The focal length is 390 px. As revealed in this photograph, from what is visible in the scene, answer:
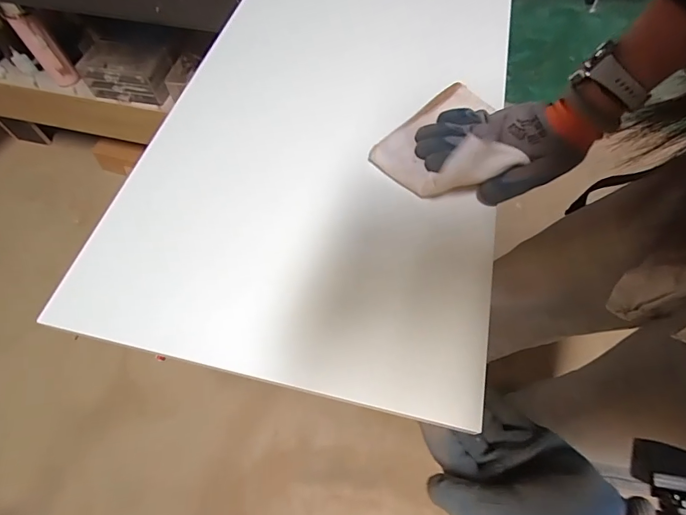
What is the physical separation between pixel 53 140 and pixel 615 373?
1.85m

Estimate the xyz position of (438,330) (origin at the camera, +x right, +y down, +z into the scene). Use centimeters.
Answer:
(8.8, 6.7, 35.7)

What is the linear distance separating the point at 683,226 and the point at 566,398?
0.36 metres

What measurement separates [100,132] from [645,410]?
5.163 ft

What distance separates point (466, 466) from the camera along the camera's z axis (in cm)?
31.1

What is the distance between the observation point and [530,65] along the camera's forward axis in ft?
6.28

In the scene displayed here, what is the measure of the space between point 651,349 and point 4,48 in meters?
1.75

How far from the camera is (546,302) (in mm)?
689

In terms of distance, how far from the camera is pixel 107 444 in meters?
0.99

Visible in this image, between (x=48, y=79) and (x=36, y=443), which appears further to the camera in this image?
(x=48, y=79)

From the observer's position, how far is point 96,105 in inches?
47.17

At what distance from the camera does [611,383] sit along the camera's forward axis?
58.0 cm

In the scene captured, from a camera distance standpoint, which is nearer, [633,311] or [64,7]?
[633,311]

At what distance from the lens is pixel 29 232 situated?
131.8 cm

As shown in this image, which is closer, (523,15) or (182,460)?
(182,460)

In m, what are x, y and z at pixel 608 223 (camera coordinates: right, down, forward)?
(0.367, -0.046, 0.536)

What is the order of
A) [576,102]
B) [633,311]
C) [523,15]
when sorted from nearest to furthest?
1. [576,102]
2. [633,311]
3. [523,15]

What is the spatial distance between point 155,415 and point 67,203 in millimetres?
855

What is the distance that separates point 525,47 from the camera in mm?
1934

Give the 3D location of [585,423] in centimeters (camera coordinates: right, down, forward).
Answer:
(37.2, 25.5, 59.8)

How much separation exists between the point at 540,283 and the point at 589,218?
0.461ft

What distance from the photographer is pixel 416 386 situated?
0.33 meters

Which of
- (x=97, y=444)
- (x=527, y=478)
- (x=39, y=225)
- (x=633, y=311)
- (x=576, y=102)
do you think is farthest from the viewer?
(x=39, y=225)
